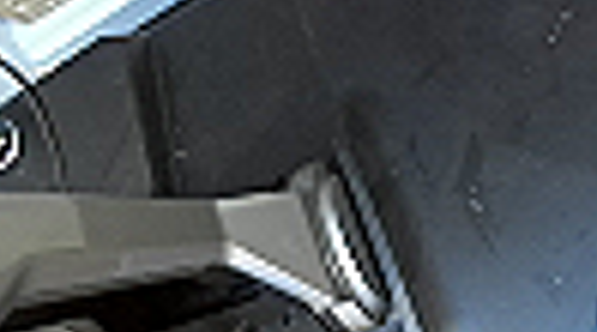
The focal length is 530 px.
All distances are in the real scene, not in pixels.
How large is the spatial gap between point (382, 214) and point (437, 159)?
2.33 inches

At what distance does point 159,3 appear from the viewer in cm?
84.1

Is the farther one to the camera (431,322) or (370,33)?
(370,33)

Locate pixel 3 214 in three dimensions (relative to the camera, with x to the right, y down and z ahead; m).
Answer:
(-0.087, 0.015, 0.160)

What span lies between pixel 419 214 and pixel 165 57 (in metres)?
0.343

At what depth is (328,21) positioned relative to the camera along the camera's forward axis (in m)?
0.467

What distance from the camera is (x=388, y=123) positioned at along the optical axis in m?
0.423

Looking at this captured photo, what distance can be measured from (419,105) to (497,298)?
6.25 inches

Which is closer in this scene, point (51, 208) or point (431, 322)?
point (51, 208)

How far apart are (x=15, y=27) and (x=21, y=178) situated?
1.287 ft

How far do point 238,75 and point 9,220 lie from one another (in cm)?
39.1

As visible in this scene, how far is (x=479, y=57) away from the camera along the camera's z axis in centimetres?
40.3

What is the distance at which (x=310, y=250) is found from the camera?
1.035 feet

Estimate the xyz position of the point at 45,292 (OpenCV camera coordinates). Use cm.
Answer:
(-8.1, 4.1, 17.0)

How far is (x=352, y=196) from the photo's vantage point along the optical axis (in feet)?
1.255

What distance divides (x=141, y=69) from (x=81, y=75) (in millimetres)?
67

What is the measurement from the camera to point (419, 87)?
0.419 meters

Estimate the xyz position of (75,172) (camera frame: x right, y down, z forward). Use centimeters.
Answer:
(-22.7, 0.7, 55.4)

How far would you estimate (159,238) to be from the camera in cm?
22.2

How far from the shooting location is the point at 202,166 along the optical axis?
524mm

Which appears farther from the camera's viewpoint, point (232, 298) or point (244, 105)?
point (244, 105)

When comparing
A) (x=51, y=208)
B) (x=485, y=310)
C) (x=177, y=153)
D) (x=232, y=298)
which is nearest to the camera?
(x=51, y=208)

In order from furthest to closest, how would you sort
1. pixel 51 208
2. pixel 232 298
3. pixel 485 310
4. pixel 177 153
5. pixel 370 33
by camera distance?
pixel 177 153 > pixel 370 33 > pixel 485 310 > pixel 232 298 > pixel 51 208
